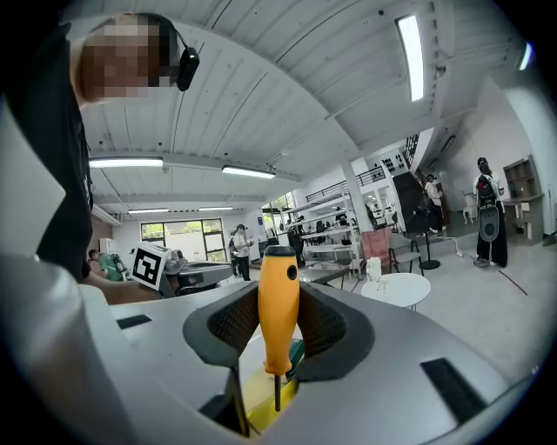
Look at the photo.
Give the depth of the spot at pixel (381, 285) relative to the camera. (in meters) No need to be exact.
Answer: Maybe 0.65 m.
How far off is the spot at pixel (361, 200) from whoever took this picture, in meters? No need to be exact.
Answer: 2.80 m from the camera.
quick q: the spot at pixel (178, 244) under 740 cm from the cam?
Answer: Yep
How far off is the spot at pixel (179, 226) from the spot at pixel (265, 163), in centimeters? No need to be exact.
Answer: About 438 cm.
